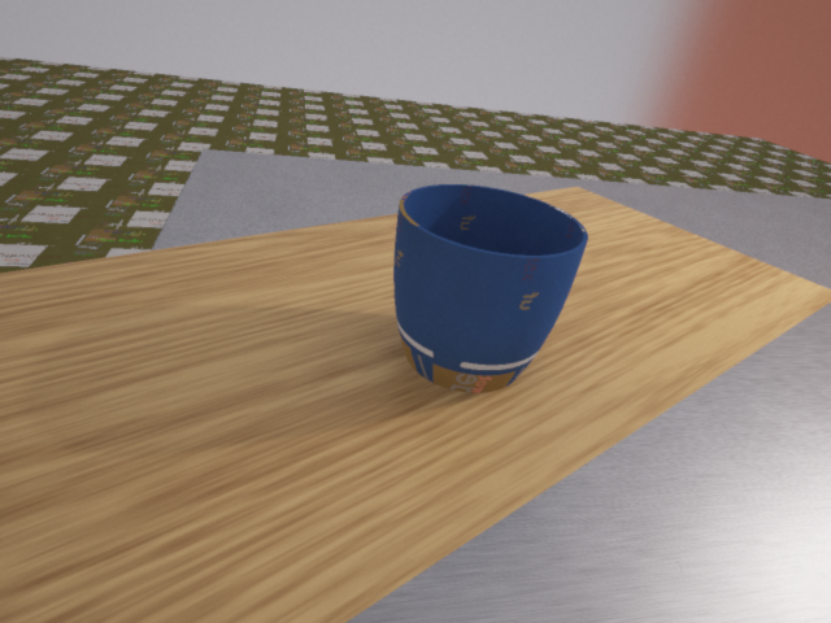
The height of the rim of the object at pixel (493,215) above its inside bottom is 7.6cm.
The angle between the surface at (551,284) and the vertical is 2°.
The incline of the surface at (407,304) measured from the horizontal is 82°.
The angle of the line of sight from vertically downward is 59°.
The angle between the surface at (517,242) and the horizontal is 86°.
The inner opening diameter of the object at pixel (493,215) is 8.8cm.
